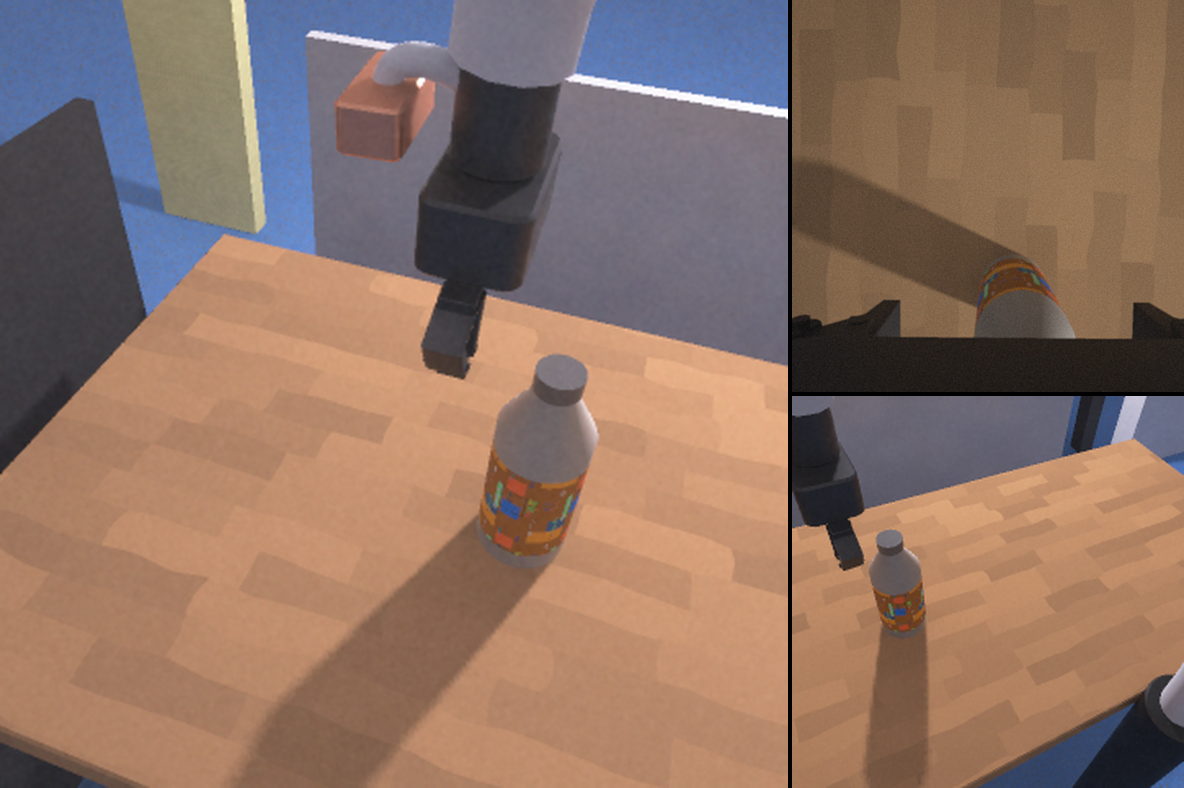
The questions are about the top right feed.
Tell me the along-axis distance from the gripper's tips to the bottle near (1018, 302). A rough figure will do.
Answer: 8 centimeters
